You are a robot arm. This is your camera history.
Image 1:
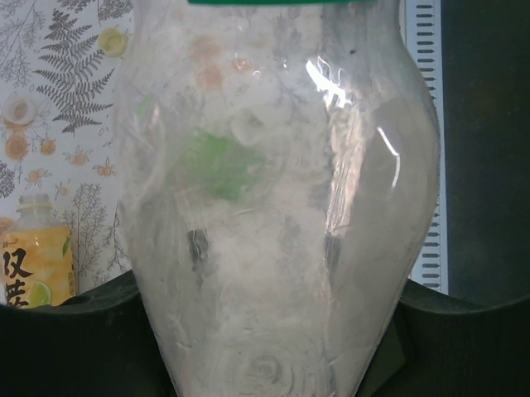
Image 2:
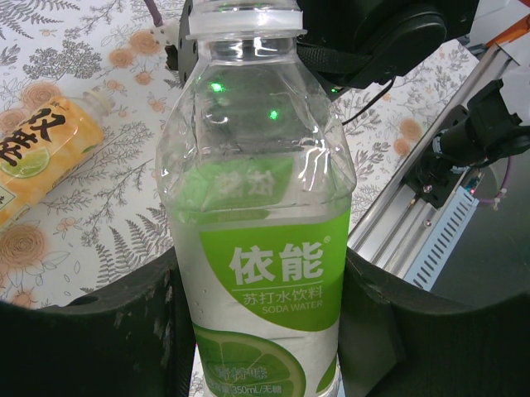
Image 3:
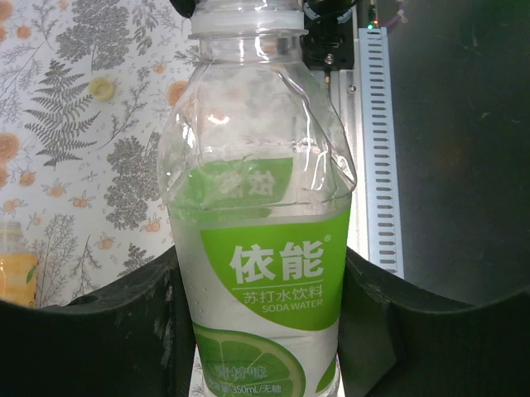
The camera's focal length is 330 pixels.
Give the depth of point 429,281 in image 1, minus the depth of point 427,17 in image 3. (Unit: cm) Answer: -11.1 cm
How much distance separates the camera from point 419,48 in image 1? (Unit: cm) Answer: around 37.1 cm
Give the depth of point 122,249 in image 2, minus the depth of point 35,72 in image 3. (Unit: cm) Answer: -9.4 cm
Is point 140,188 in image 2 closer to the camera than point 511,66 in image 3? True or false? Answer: true
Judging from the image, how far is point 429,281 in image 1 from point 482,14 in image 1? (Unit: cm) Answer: around 31.2 cm
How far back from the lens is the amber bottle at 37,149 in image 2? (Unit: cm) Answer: around 29.8 cm
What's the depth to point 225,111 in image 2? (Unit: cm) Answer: around 8.6 cm
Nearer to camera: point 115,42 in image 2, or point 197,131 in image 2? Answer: point 197,131 in image 2
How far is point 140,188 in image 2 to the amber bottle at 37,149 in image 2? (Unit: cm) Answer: around 10.6 cm
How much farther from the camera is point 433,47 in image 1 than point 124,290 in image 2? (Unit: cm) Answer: 28.8 cm
